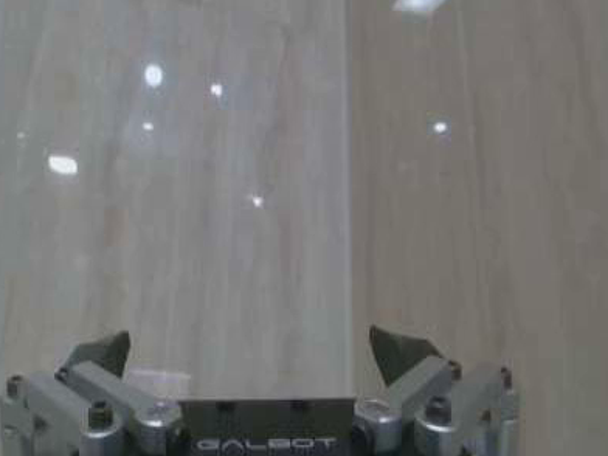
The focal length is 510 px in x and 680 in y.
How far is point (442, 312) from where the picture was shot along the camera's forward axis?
480mm

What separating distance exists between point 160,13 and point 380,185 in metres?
0.335

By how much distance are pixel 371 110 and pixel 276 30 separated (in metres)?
0.167

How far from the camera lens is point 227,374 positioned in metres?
0.558

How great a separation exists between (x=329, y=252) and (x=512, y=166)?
0.270 metres

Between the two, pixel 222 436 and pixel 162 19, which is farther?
pixel 162 19

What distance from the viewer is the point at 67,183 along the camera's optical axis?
1.825ft

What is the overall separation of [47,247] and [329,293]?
0.332 m

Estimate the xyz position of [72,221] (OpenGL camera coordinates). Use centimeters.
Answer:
(-26.7, 0.6, -54.8)

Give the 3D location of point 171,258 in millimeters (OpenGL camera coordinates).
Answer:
(-156, -26, -574)

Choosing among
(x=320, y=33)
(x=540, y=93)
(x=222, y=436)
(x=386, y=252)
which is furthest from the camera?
(x=320, y=33)

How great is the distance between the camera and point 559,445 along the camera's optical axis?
35.1 centimetres

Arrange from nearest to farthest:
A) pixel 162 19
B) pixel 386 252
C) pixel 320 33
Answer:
pixel 386 252
pixel 162 19
pixel 320 33

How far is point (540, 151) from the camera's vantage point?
1.250 ft

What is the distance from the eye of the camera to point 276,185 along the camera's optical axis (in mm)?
641

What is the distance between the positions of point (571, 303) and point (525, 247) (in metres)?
0.050

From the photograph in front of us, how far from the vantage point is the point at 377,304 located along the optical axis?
0.599 m

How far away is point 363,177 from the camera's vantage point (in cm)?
64.8

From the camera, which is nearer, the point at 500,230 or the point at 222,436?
the point at 222,436

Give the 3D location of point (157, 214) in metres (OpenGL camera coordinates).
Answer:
(-0.175, 0.012, -0.582)

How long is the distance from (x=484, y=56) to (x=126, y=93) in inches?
16.11

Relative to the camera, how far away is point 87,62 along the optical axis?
59.9 cm

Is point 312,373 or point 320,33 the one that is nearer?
point 312,373
